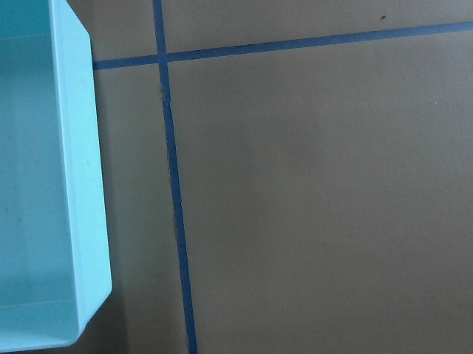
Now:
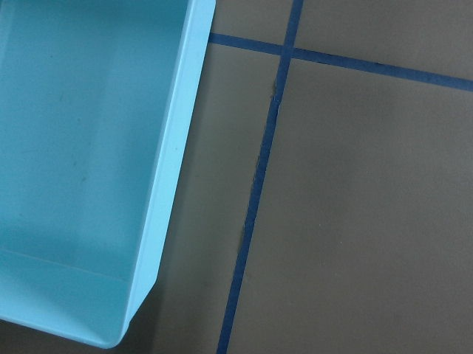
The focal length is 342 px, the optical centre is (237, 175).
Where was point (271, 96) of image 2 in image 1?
[161, 98]
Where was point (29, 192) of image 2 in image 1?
out of view
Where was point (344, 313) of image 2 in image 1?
[280, 257]
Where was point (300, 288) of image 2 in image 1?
[238, 249]
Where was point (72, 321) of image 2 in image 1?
[35, 336]
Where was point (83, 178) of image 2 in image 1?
[19, 220]
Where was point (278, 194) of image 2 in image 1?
[193, 177]
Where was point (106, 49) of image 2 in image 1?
[6, 102]
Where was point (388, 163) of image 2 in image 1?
[273, 122]
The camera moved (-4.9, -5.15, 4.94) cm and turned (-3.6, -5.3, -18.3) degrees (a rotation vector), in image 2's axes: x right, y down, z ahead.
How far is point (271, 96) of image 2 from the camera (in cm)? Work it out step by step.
Same point in image 1: (161, 98)
Lens distortion: small
Corrected for the turn = (161, 98) rotated by (3.6, 5.3, 18.3) degrees = (223, 61)
Parallax in x = 223 − 271 = -48 px
Pixels from centre = 223 − 237 = -14 px
Depth = (focal length × move right − pixels from centre × move ahead) ÷ parallax = (342 × (-4.9) − (-14) × 4.94) ÷ (-48) = (-1675.8 − (-69.16)) ÷ (-48) = -1606.64 ÷ (-48) = 33.5 cm
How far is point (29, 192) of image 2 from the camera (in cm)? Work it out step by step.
Same point in image 1: out of view, so can't triangulate
Depth ≈ 35.9 cm
